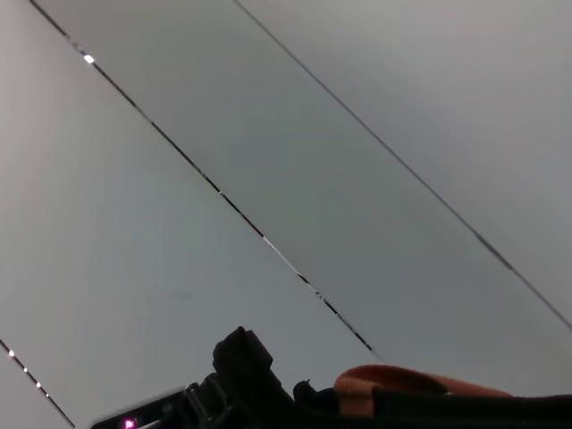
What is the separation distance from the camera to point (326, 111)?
0.60 m

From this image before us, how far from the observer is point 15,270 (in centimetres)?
82.2

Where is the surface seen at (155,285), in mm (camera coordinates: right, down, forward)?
(-215, 110, 856)

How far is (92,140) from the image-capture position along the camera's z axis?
3.005 ft

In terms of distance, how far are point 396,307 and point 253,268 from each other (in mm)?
257

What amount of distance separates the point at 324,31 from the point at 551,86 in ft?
0.72

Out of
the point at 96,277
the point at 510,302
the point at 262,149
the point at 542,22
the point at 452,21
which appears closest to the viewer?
the point at 542,22

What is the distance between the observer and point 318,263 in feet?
2.76

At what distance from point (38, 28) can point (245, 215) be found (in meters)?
0.50

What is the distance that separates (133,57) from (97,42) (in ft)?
0.34

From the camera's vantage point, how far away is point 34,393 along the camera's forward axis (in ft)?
2.53

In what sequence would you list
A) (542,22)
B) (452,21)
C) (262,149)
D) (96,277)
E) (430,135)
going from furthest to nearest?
(96,277)
(262,149)
(430,135)
(452,21)
(542,22)

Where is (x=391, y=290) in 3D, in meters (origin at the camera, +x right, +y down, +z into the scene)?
(0.135, 0.103, 0.739)

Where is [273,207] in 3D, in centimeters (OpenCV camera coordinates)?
(-2.8, -1.2, 83.3)

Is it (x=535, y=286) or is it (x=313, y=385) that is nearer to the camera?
(x=535, y=286)

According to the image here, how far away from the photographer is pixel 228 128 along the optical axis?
30.76 inches

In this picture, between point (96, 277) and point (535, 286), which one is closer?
point (535, 286)

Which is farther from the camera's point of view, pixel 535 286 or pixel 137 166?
pixel 137 166

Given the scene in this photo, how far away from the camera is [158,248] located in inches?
34.51

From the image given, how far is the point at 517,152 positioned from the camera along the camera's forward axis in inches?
18.20

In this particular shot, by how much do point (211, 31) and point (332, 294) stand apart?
1.447ft

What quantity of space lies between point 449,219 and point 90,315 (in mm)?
550

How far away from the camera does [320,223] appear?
763 millimetres
